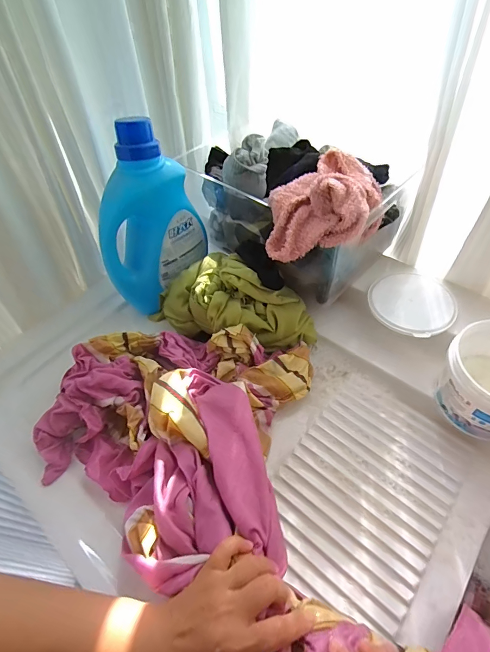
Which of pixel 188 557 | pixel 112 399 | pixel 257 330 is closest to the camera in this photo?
pixel 188 557

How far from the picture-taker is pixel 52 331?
66.2 cm

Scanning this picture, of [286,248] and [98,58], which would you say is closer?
[286,248]

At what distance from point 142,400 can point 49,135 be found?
390 mm

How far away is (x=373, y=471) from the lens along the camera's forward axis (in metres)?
0.47

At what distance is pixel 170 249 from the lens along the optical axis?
591 mm

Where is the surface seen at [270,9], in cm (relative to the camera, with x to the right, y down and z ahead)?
(4.0, -49.1, 57.6)

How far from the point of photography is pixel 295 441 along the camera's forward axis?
19.54 inches

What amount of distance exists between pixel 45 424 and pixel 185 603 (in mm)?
291

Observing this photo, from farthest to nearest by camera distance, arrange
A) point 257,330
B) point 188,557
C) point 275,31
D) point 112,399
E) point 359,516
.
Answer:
point 275,31
point 257,330
point 112,399
point 359,516
point 188,557

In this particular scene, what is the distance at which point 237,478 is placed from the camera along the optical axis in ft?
1.33

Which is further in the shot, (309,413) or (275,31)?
(275,31)

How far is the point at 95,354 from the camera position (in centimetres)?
55.1

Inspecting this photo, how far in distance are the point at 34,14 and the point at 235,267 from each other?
14.91 inches

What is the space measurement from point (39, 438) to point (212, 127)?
0.64 meters

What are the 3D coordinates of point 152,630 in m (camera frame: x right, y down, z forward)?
(-0.079, 0.261, 0.317)

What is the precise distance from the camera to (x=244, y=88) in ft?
2.13

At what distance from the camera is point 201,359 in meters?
0.57

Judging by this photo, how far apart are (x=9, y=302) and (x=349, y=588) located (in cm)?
65.9

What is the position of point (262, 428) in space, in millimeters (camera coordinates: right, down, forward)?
(23, 141, 509)

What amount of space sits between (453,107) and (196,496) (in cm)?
53.0

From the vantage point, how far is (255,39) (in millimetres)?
597
